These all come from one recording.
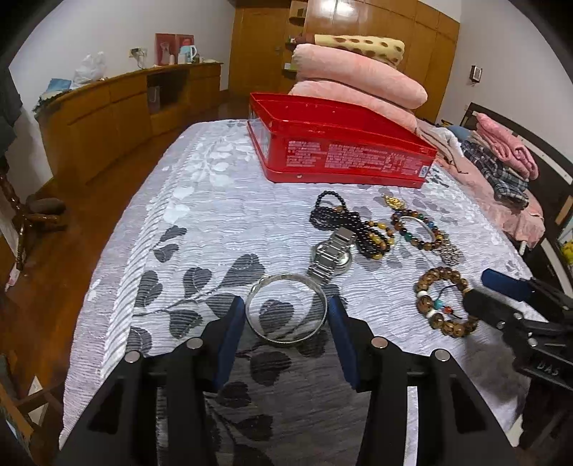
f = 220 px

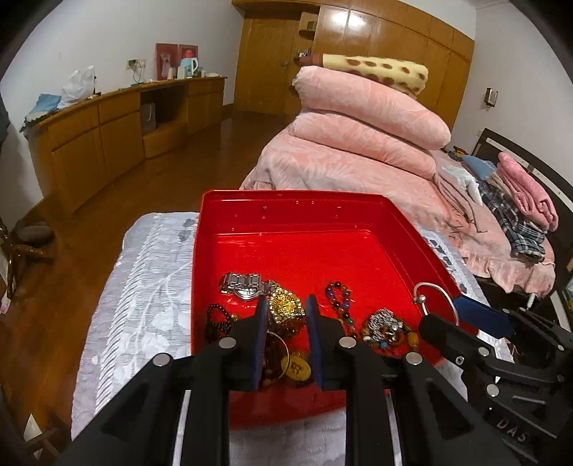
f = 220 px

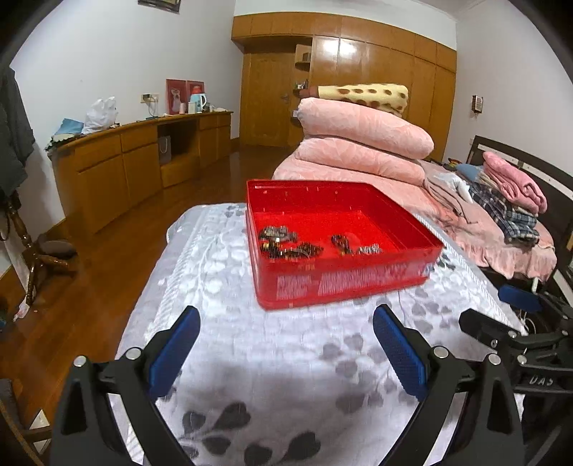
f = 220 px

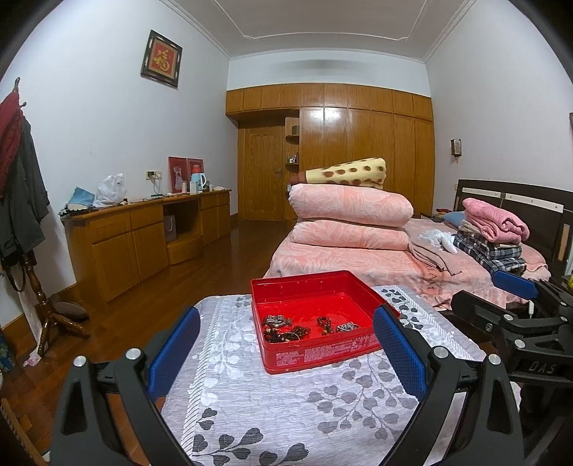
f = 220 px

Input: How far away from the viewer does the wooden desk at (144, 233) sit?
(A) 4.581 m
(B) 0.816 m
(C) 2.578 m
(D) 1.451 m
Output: D
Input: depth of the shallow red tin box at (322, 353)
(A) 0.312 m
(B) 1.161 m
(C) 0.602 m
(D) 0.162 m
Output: A
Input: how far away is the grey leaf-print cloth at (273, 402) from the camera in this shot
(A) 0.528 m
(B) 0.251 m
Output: B
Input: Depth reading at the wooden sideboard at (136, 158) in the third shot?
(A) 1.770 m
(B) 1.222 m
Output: B
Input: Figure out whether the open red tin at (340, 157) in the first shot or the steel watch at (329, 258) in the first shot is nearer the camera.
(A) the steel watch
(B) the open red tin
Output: A
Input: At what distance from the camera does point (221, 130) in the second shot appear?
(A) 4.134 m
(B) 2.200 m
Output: B
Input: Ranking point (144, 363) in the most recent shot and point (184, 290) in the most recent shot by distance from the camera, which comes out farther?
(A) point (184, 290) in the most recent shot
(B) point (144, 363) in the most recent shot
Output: A
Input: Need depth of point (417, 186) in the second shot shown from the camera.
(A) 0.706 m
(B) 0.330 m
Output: A
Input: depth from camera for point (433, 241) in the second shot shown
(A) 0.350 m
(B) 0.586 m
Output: A
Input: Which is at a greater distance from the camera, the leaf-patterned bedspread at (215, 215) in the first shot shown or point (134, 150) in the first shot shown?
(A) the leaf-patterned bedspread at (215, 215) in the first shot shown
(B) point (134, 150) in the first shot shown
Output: B
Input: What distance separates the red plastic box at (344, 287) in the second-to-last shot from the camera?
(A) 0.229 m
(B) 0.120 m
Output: A
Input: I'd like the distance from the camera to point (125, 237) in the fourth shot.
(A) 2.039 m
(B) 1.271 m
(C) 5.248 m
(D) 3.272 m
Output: B
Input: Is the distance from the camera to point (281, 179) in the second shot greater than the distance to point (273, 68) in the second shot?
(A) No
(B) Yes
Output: A
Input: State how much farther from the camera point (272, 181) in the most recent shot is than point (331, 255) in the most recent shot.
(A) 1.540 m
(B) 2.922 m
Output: B
